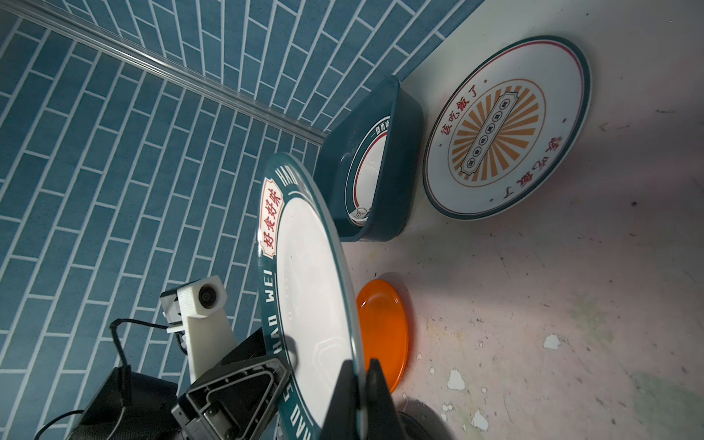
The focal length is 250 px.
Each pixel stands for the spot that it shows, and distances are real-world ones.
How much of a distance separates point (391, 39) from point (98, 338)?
0.813 metres

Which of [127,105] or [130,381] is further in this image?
[127,105]

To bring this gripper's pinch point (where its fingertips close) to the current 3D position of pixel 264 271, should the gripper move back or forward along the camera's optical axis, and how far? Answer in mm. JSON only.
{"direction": "forward", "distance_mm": 117}

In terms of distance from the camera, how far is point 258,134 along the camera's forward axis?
71.2 cm

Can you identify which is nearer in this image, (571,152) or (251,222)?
(571,152)

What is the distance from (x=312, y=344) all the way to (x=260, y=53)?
0.599 m

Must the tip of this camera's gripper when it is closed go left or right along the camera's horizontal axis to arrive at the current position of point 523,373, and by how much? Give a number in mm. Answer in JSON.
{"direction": "right", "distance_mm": 136}

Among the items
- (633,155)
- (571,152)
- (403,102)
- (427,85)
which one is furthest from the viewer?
(427,85)

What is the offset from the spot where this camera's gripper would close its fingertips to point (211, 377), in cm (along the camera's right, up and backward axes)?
(-10.4, -4.8, -8.2)

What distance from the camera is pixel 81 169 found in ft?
1.746

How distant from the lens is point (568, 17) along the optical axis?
24.1 centimetres

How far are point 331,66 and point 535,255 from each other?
1.702 feet

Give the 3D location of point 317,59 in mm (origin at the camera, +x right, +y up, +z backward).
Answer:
(-85, 338, -523)

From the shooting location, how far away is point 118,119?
22.39 inches

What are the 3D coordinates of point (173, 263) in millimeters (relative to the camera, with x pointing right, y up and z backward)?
(-439, -75, -589)

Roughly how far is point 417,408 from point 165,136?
749 mm

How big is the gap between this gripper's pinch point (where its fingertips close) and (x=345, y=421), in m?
0.029

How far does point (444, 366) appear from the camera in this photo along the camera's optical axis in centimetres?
26.8

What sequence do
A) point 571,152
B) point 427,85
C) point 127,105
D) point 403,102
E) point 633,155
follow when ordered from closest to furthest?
1. point 633,155
2. point 571,152
3. point 403,102
4. point 427,85
5. point 127,105

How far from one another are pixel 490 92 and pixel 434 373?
30.9 cm

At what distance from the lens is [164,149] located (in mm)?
604

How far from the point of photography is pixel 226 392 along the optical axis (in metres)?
0.177

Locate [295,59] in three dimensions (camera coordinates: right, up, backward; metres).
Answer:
(-0.134, 0.344, -0.533)

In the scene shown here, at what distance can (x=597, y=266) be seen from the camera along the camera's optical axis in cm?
17.8

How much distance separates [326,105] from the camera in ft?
2.162

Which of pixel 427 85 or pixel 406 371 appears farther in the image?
pixel 427 85

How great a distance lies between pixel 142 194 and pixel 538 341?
2.509ft
